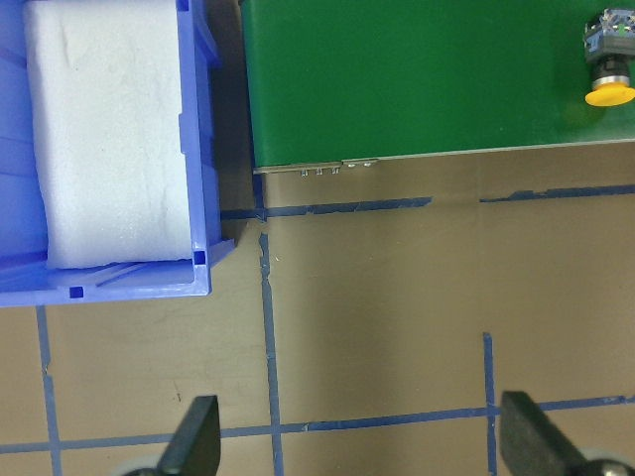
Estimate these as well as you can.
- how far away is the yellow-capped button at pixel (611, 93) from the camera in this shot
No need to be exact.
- 40 cm, roughly.
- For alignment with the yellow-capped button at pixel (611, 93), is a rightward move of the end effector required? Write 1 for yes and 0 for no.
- 1
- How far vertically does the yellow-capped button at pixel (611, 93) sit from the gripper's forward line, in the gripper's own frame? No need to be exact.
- Go 16 cm up.
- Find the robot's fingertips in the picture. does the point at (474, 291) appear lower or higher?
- In the picture, the point at (474, 291) appears higher than the robot's fingertips.
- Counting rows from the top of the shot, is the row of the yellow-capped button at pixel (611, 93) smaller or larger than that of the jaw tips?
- The row number is smaller for the yellow-capped button at pixel (611, 93).
